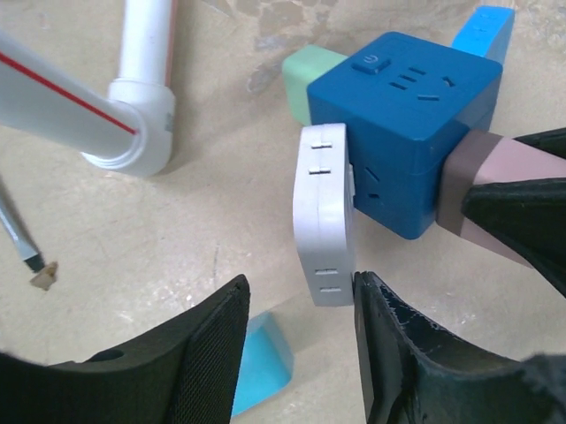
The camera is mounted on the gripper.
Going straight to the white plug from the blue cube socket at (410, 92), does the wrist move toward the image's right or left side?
left
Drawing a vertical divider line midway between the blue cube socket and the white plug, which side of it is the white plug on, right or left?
left
